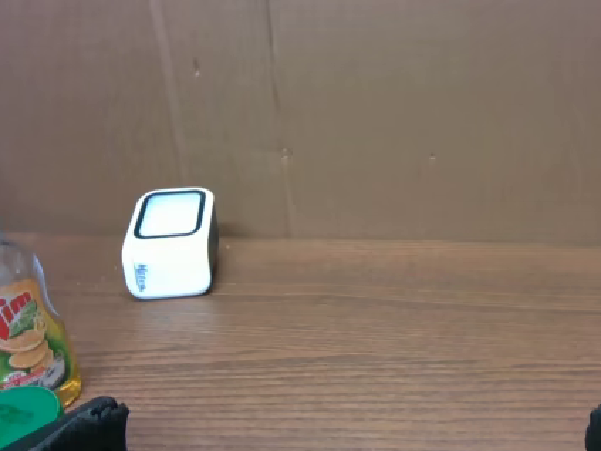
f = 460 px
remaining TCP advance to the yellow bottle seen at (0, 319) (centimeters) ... 18.4
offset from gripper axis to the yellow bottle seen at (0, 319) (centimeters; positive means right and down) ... (-24.6, 9.4)
